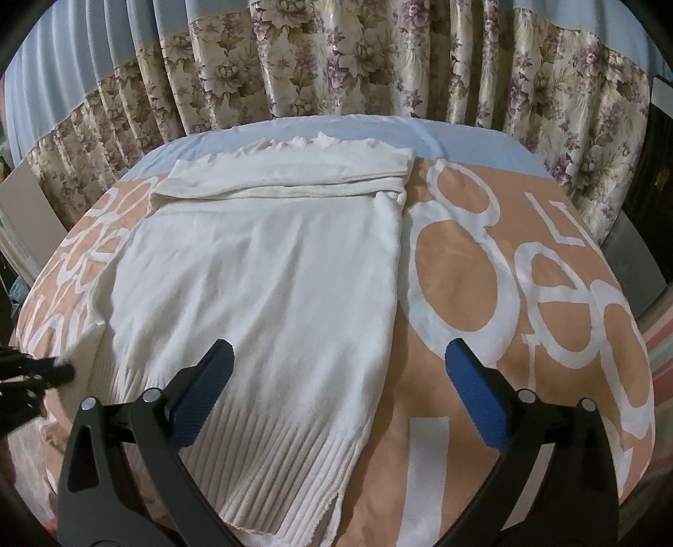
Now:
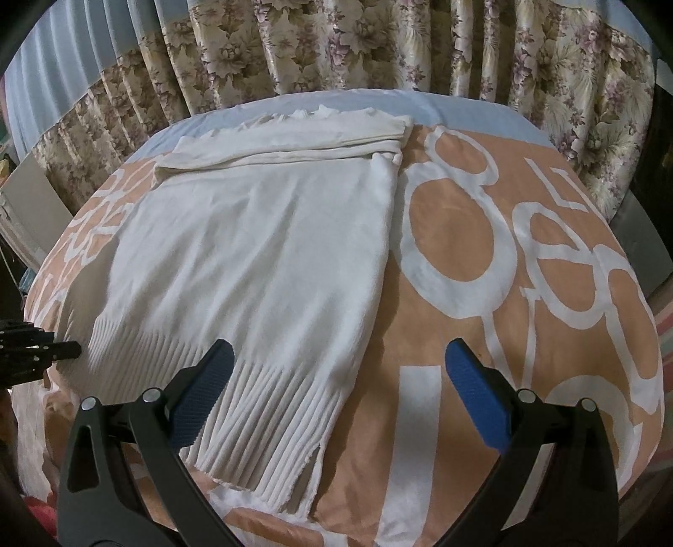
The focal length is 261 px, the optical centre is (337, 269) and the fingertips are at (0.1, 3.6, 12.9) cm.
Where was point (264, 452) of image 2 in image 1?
[284, 501]
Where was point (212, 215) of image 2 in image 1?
[214, 254]
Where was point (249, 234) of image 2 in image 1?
[256, 279]
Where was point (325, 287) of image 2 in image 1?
[336, 341]
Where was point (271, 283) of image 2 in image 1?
[281, 335]
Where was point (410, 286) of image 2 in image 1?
[418, 338]
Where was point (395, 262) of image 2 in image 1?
[403, 313]
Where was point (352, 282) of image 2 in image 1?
[362, 337]
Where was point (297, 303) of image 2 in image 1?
[309, 357]
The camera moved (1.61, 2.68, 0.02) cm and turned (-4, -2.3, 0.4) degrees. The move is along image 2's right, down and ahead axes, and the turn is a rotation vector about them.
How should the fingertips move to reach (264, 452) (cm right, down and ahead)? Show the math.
In image 1: (284, 501)
Lens distortion: large, but it has little effect on this depth
Without the rotation = (284, 501) rotated by (4, 2.3, -0.4) degrees = (299, 469)
Parallax in x = 299 - 264 = 35 px
Pixels from centre = 299 - 337 = -38 px
Depth = (focal length × move right - pixels from centre × move ahead) / parallax = (261 × 1.61 - (-38) × 0.02) / 35 = (420.21 - (-0.76)) / 35 = 420.97 / 35 = 12.0 cm
Right of the camera ≈ -4.3 cm
Down from the camera ≈ 10.7 cm
From the fingertips = (right, down, depth) - fingertips = (-4.3, 10.7, 12.0) - (0.1, 3.6, 12.9) = (-4.4, 7.1, -0.9) cm
Between the fingers? no
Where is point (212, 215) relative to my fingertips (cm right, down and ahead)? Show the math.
In image 1: (214, 254)
Lens distortion: too large to triangulate
Depth ≈ 25.4 cm
Right of the camera ≈ -13.6 cm
Down from the camera ≈ -5.8 cm
From the fingertips = (right, down, depth) - fingertips = (-13.6, -5.8, 25.4) - (0.1, 3.6, 12.9) = (-13.7, -9.4, 12.5) cm
Between the fingers? no
